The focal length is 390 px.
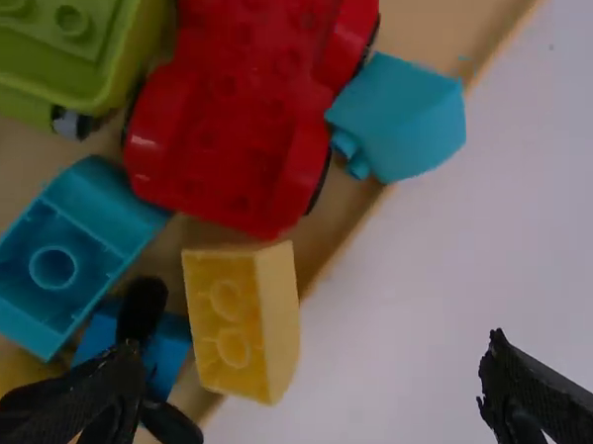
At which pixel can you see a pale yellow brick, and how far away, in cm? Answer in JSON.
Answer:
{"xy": [244, 321], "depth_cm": 11.9}

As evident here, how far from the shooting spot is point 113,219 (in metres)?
0.118

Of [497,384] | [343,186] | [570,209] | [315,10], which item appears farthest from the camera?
[570,209]

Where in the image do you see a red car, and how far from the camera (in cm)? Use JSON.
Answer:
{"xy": [246, 111], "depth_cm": 11.5}

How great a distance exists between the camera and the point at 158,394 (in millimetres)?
127

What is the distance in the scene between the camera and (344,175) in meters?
0.148

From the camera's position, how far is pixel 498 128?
0.161 metres

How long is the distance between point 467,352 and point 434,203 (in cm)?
6.9

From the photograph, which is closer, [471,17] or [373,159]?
[373,159]

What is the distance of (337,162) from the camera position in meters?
0.147

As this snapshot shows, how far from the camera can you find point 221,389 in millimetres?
125

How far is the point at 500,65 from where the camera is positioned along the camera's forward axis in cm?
15.9

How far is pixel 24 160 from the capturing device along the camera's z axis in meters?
0.132

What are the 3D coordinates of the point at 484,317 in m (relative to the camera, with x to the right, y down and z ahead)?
(0.084, 0.043, 0.169)

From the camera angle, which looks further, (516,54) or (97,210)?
(516,54)

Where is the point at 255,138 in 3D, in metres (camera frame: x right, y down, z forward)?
(-0.012, -0.025, 0.117)

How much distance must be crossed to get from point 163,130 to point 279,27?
0.149ft

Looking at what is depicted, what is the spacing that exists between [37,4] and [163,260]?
8.4 centimetres

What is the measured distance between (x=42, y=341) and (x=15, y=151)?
64 millimetres
